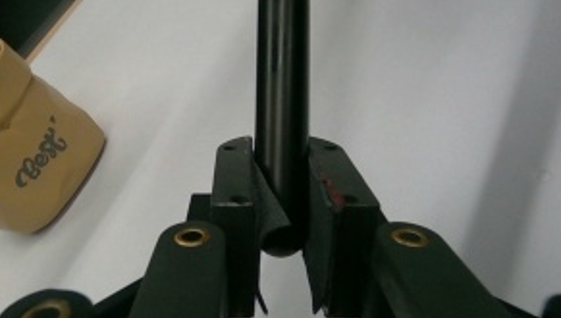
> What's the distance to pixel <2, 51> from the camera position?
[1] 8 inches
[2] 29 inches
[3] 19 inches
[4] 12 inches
1
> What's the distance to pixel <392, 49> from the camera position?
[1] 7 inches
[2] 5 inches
1
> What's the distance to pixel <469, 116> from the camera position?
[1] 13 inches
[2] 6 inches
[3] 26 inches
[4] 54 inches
2
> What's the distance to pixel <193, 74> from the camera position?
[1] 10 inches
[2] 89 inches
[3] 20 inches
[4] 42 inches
1
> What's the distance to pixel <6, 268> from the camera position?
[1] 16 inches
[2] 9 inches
2
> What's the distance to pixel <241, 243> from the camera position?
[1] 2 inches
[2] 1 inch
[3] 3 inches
3
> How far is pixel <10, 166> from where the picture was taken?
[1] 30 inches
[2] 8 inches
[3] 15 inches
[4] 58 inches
2
